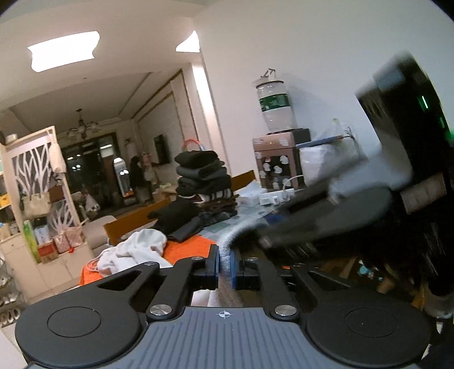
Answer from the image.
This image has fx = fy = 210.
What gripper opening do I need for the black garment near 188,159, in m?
About 0.082 metres
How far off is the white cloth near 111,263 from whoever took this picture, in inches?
About 26.1 inches
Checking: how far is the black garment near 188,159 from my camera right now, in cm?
About 98.8 centimetres
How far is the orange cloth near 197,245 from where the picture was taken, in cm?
About 85.1 centimetres
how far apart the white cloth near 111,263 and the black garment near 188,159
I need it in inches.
About 22.8 inches
